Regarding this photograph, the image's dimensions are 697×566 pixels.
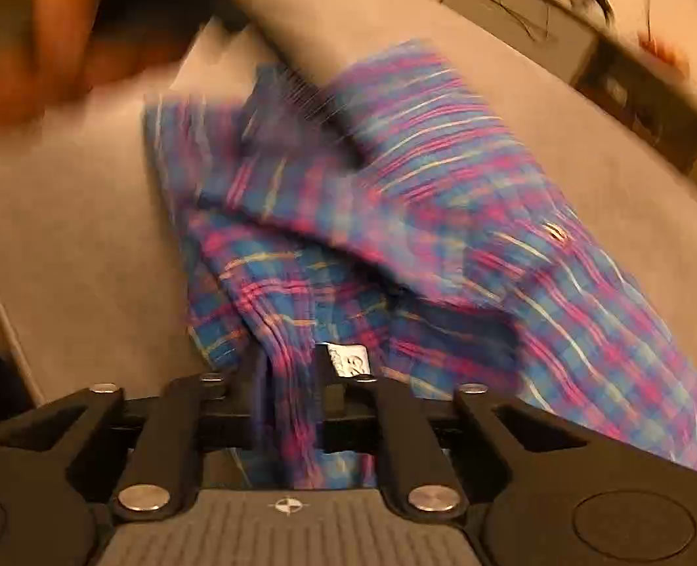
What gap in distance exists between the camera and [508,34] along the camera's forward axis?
4.886ft

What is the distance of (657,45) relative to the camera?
4.222 feet

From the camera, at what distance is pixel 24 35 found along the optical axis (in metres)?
0.122

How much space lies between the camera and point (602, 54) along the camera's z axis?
1.359m
